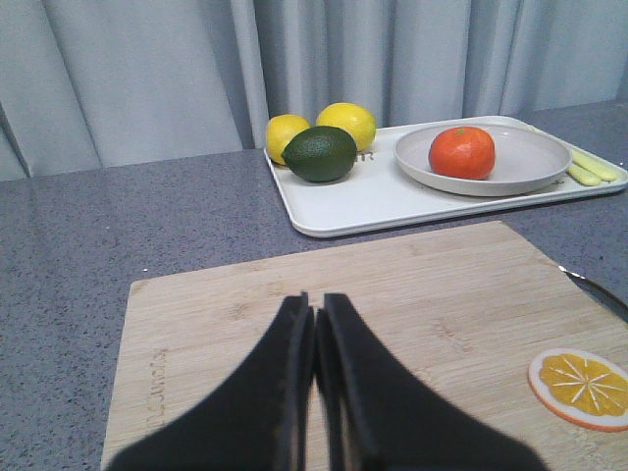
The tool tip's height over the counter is 15.5 cm.
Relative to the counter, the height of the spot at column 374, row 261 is 1.6 cm.
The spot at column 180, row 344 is 1.7 cm above the counter.
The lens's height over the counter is 24.0 cm.
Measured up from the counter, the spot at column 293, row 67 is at 10.3 cm.
